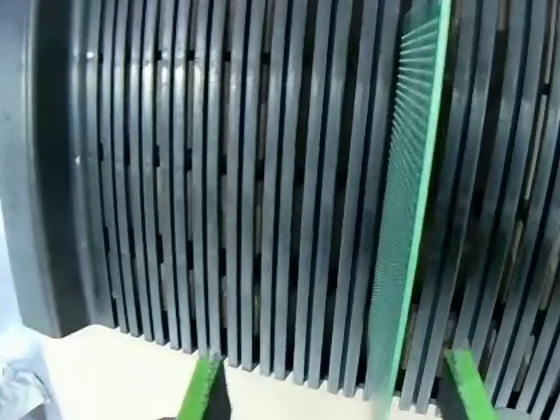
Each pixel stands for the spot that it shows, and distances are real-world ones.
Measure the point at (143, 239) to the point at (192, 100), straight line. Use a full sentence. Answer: distance from the point at (143, 239) to the point at (192, 100) is roughly 2.6 inches
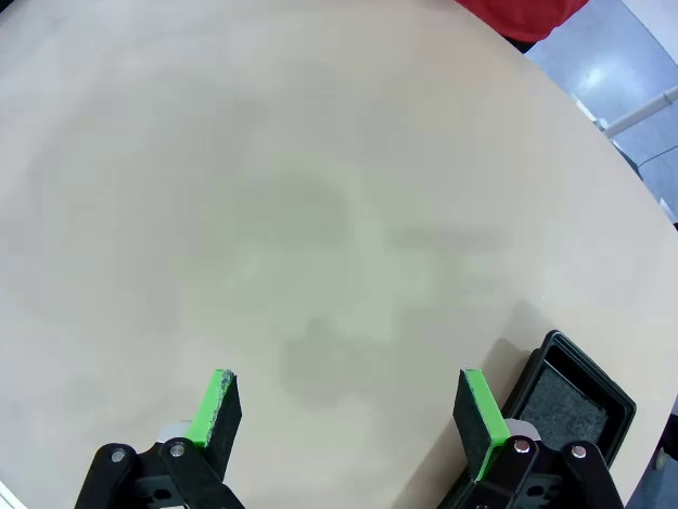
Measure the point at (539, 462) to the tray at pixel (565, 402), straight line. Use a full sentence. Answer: distance from the point at (539, 462) to the tray at pixel (565, 402) is roughly 9.0 inches
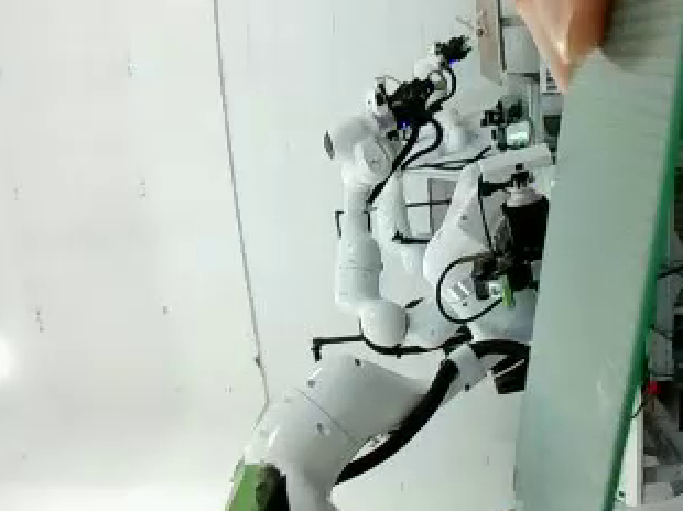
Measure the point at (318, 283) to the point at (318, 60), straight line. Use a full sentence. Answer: distance from the point at (318, 283) to the point at (318, 60) is roughly 61.3 inches
